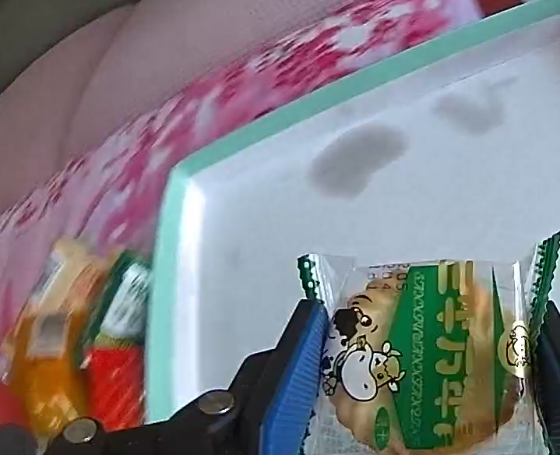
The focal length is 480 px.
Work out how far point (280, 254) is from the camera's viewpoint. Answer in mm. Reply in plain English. Point (280, 254) has a depth from the camera of 250 mm.
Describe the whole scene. A gripper with black and blue fingers holds a clear and green wrapper with a cartoon cow on it and a round biscuit inside. Behind it is a white tray with a pale green rim, resting on a pink and white patterned cloth. More colourful packets, in orange, green and red, lie to the left of the tray.
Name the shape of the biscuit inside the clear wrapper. Round and flat
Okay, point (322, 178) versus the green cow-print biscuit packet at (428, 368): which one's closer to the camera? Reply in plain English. Of point (322, 178) and the green cow-print biscuit packet at (428, 368), nearest the camera position is the green cow-print biscuit packet at (428, 368).
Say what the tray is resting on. It is resting on a pink and white patterned cloth.
